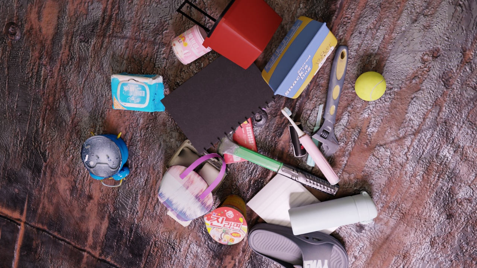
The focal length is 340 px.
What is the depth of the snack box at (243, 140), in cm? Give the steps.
Edge pixels: (244, 121), (244, 161)
Actual span across the view: about 10.1 cm
Span in the image = 161 - 121 = 40 px
Depth = focal length * actual span / span in the image = 340 * 10.1 / 40 = 85.8 cm
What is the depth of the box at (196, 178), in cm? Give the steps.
Edge pixels: (217, 154), (182, 226)
Actual span across the view: about 20.9 cm
Span in the image = sqrt((217 - 182)^2 + (226 - 154)^2) = 80 px
Depth = focal length * actual span / span in the image = 340 * 20.9 / 80 = 88.8 cm
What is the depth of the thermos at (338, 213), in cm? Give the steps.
Edge pixels: (290, 224), (375, 204)
Actual span across the view: about 21.3 cm
Span in the image = sqrt((375 - 290)^2 + (224 - 204)^2) = 87 px
Depth = focal length * actual span / span in the image = 340 * 21.3 / 87 = 83.2 cm
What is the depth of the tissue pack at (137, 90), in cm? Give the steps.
Edge pixels: (111, 91), (164, 91)
Actual span across the view: about 13.3 cm
Span in the image = 164 - 111 = 53 px
Depth = focal length * actual span / span in the image = 340 * 13.3 / 53 = 85.3 cm
